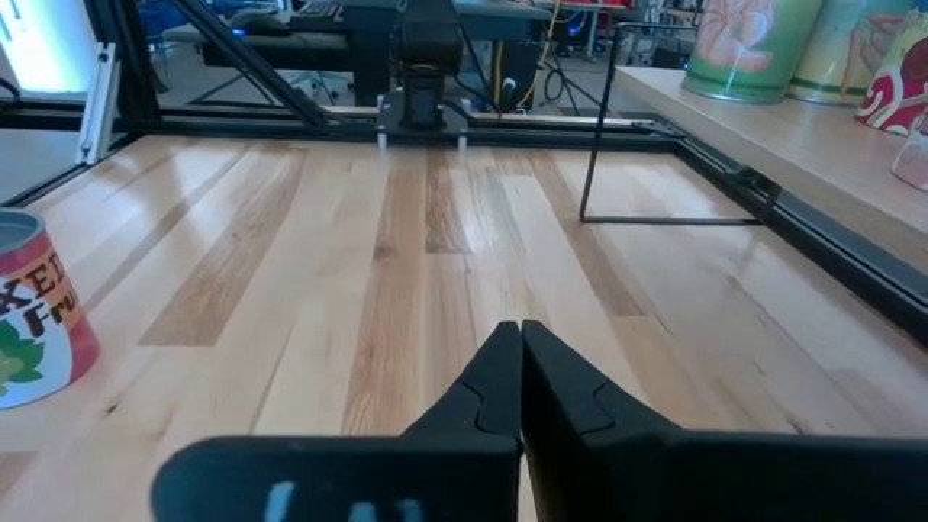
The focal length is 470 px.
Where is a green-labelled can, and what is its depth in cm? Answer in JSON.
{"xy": [756, 31], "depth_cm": 28.9}
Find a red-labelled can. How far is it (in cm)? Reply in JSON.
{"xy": [50, 345], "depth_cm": 24.0}
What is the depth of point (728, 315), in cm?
35.5
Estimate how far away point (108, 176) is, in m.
0.492
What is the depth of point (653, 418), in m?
0.062
